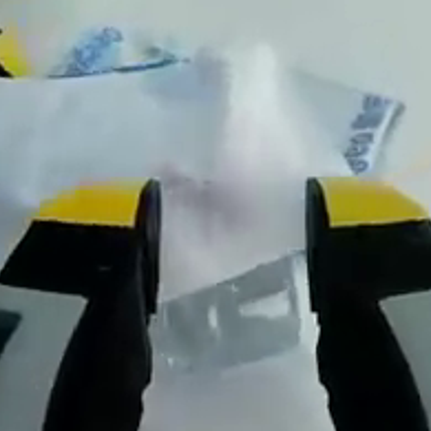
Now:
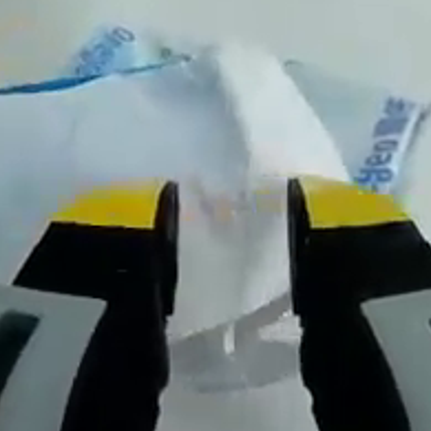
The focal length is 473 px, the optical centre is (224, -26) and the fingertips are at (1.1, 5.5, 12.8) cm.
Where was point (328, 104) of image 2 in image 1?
[315, 102]
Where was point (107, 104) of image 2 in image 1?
[97, 103]
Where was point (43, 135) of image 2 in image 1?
[35, 132]
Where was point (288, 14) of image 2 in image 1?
[272, 15]
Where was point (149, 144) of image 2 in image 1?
[136, 142]
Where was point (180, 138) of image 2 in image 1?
[166, 135]
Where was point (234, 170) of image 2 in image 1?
[221, 167]
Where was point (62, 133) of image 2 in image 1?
[53, 130]
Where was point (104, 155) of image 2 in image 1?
[91, 153]
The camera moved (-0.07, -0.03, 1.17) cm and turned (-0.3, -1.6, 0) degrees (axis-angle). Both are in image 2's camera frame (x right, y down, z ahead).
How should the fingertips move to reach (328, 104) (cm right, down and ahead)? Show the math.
Same point in image 1: (315, 102)
Lens distortion: small
Without the rotation = (315, 102) rotated by (0.3, 1.6, 0) degrees = (329, 100)
Parallax in y = 100 − 104 = -4 px, too small to triangulate
Depth ≈ 23.7 cm
Right of the camera ≈ 5.4 cm
Down from the camera ≈ 6.9 cm
Offset = (right, down, depth) − fingertips = (5.4, 6.9, 23.7) − (1.1, 5.5, 12.8) = (4.3, 1.4, 10.9) cm
Between the fingers? no
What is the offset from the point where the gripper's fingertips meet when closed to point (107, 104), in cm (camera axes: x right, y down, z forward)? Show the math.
Same point in image 1: (97, 103)
Lens distortion: too large to triangulate
Depth ≈ 15.4 cm
Right of the camera ≈ -4.0 cm
Down from the camera ≈ 4.5 cm
Offset = (right, down, depth) − fingertips = (-4.0, 4.5, 15.4) − (1.1, 5.5, 12.8) = (-5.1, -1.0, 2.6) cm
Between the fingers? no
